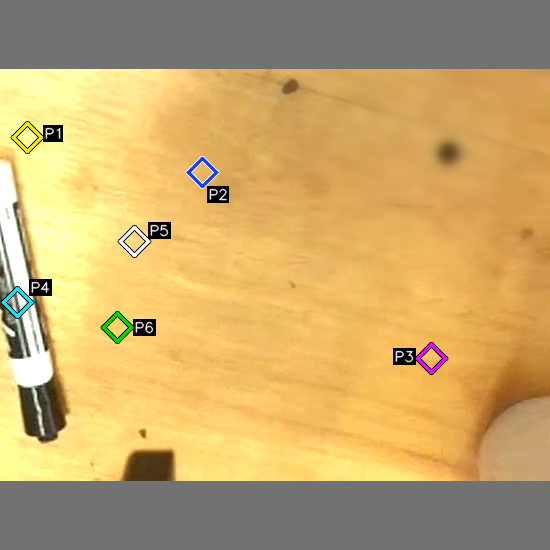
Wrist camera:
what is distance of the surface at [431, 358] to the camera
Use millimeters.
427

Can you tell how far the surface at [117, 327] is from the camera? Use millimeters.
413

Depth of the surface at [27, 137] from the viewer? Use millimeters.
389

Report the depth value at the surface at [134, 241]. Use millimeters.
403

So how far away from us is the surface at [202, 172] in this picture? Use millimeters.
396

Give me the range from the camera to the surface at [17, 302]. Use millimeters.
389

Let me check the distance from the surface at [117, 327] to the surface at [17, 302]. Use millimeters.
45

